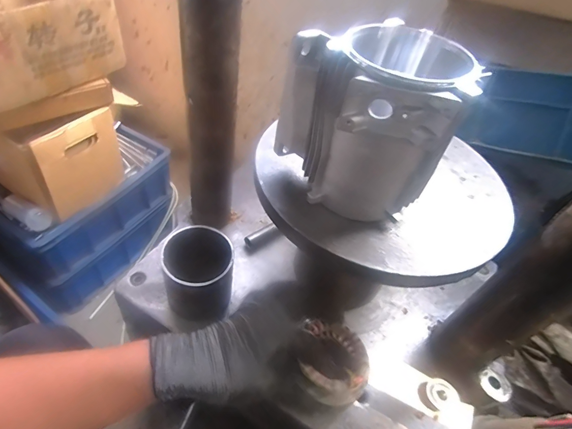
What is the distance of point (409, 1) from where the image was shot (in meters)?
0.739

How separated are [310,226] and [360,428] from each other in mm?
247

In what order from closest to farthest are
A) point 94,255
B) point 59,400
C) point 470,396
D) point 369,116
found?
point 369,116 → point 59,400 → point 470,396 → point 94,255

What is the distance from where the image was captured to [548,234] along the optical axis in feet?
1.077

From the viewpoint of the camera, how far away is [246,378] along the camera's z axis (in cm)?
31.4

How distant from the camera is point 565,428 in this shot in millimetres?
428

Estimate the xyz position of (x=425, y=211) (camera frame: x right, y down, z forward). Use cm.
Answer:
(13.4, -0.3, 36.2)

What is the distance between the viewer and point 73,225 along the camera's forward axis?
71.5cm

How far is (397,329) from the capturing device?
49.0cm

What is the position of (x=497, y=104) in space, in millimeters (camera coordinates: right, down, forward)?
(302, -159, 547)

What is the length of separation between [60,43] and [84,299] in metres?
0.599

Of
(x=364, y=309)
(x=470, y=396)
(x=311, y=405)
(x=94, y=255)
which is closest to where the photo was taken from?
(x=311, y=405)

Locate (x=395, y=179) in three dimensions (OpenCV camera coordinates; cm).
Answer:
(9.1, -2.9, 31.1)

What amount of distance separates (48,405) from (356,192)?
0.328 m

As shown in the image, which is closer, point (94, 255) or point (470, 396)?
point (470, 396)

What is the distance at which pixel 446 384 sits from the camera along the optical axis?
44.3 centimetres

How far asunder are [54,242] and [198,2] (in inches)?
23.00

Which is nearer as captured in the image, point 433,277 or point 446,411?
point 433,277

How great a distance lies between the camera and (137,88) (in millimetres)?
1192

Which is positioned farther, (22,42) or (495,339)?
(22,42)

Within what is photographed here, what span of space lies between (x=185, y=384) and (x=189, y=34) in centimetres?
33.0

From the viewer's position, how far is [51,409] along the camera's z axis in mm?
292

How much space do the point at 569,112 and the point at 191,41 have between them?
50.0cm
